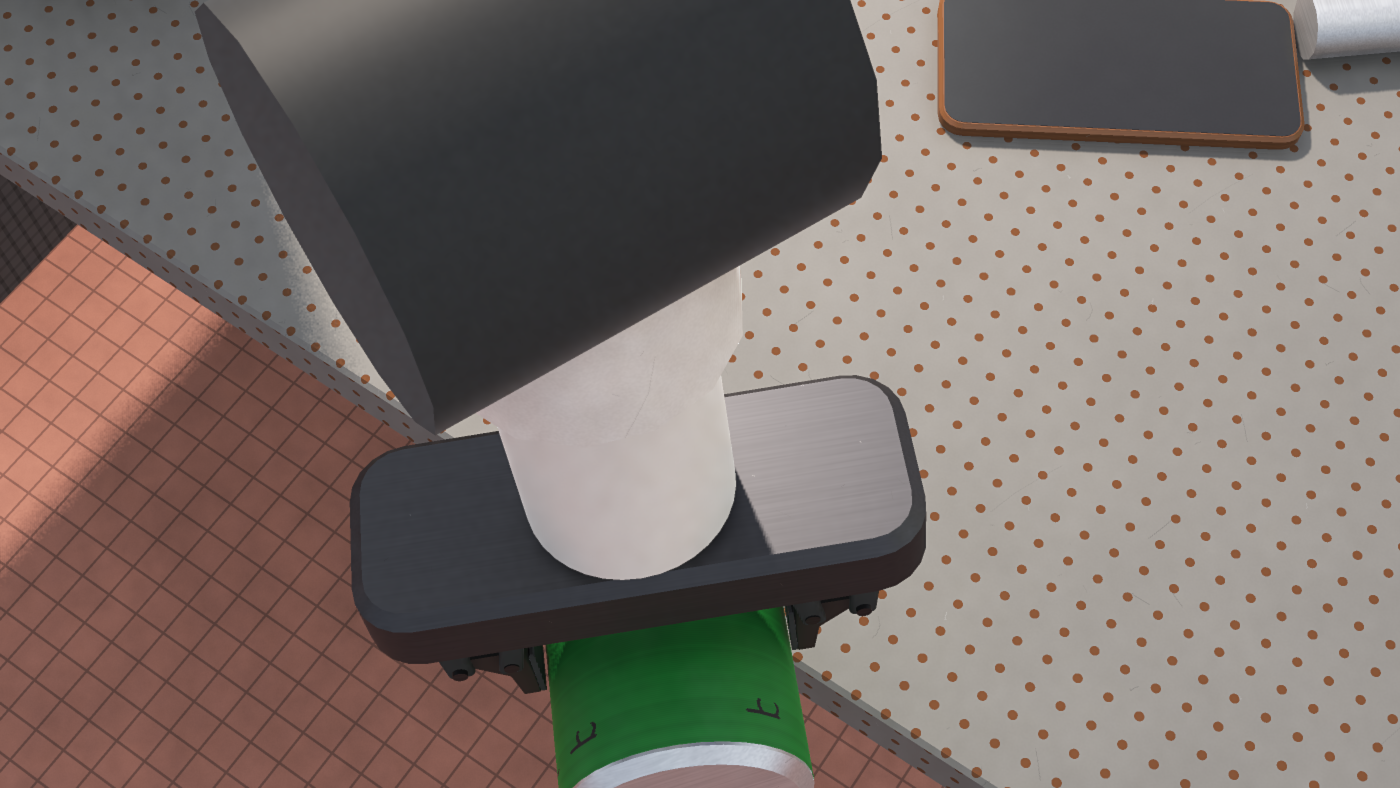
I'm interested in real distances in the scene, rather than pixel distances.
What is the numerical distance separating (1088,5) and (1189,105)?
0.061 metres

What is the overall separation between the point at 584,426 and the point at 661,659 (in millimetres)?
138

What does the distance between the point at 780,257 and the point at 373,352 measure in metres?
0.353

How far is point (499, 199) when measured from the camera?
1.092ft

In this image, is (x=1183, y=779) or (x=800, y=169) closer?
(x=800, y=169)

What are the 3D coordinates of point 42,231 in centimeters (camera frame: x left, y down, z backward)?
(53.3, -13.2, -151.9)

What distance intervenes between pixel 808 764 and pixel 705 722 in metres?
0.039

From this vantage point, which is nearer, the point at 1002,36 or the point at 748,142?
the point at 748,142

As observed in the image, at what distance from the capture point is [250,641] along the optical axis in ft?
4.571

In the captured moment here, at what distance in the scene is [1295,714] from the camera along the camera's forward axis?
2.123ft

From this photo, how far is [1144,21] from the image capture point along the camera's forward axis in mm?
769

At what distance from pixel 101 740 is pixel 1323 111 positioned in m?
0.983

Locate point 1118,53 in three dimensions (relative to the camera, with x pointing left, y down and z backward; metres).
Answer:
(-0.170, -0.139, -0.762)

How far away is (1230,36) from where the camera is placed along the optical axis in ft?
2.512

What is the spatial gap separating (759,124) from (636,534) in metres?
0.145

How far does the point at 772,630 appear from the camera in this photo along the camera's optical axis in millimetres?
552

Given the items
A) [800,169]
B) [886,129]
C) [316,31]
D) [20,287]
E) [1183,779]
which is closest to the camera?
[316,31]

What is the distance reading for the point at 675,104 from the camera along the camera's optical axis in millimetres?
342

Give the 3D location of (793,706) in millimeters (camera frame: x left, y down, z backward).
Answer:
(-27, 91, -543)

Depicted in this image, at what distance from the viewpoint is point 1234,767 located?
0.639 metres

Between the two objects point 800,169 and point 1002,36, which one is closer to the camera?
point 800,169

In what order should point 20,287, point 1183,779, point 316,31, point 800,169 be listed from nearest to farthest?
1. point 316,31
2. point 800,169
3. point 1183,779
4. point 20,287

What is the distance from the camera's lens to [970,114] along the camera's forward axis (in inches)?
29.47
